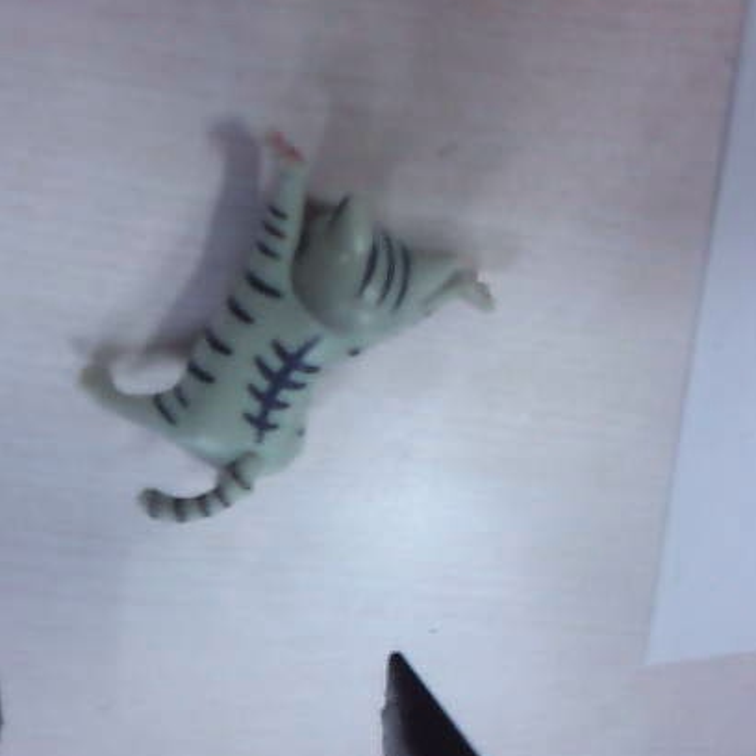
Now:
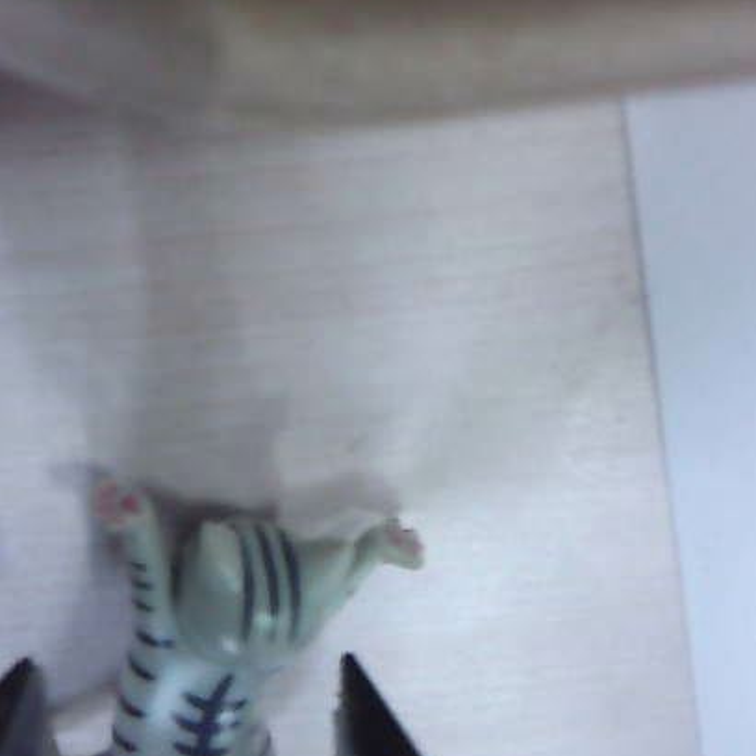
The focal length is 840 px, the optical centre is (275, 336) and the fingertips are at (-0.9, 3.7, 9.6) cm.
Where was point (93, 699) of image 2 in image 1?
[161, 355]
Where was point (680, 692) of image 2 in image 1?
[662, 457]
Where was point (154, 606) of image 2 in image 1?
[279, 254]
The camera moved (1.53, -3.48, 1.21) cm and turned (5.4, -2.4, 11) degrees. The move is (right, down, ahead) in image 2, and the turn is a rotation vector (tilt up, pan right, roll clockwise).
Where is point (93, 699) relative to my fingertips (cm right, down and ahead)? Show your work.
Match in image 1: (161, 355)
Lens distortion: small
Corrected for the turn = (161, 355) rotated by (-5.4, 2.4, -11) degrees = (209, 452)
Disparity in y = 452 − 699 = -247 px
Pixels from centre = 452 − 336 = 116 px
Depth = (focal length × move down − pixels from centre × move ahead) ÷ disparity = (840 × (-3.48) − 116 × 1.21) ÷ (-247) = (-2923.2 − 140.36) ÷ (-247) = -3063.56 ÷ (-247) = 12.4 cm
Right of the camera = (x − centre x) × depth ÷ focal length = (93 − 275) × 12.4 ÷ 840 = -2.7 cm
Down from the camera = (y − centre y) × depth ÷ focal length = (699 − 336) × 12.4 ÷ 840 = 5.4 cm
Offset = (right, down, depth) − fingertips = (-2.7, 5.4, 12.4) − (-0.9, 3.7, 9.6) = (-1.8, 1.7, 2.8) cm
Would closing now pinch that exact spot? no
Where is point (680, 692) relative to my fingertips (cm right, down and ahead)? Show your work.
Match in image 1: (662, 457)
Lens distortion: small
Corrected for the turn = (662, 457) rotated by (-5.4, 2.4, -11) degrees = (736, 459)
Disparity in y = 459 − 692 = -233 px
Pixels from centre = 459 − 336 = 123 px
Depth = (focal length × move down − pixels from centre × move ahead) ÷ disparity = (840 × (-3.48) − 123 × 1.21) ÷ (-233) = (-2923.2 − 148.83) ÷ (-233) = -3072.03 ÷ (-233) = 13.2 cm
Right of the camera = (x − centre x) × depth ÷ focal length = (680 − 275) × 13.2 ÷ 840 = 6.4 cm
Down from the camera = (y − centre y) × depth ÷ focal length = (692 − 336) × 13.2 ÷ 840 = 5.6 cm
Offset = (right, down, depth) − fingertips = (6.4, 5.6, 13.2) − (-0.9, 3.7, 9.6) = (7.3, 1.9, 3.6) cm
Would closing now pinch that exact spot? no
